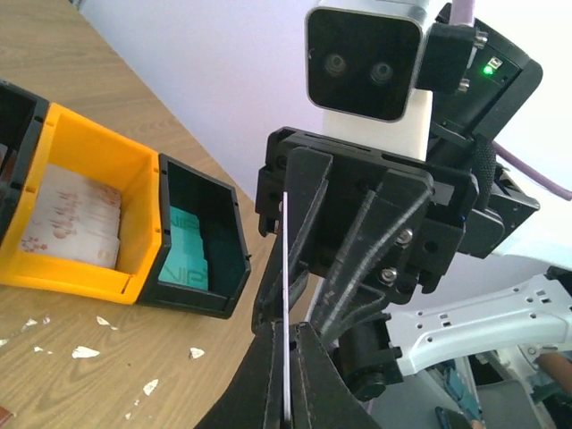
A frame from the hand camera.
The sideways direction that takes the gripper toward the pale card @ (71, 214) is left.
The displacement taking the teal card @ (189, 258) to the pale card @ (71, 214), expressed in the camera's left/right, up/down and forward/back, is 0.104m to the left, 0.056m up and 0.082m back.
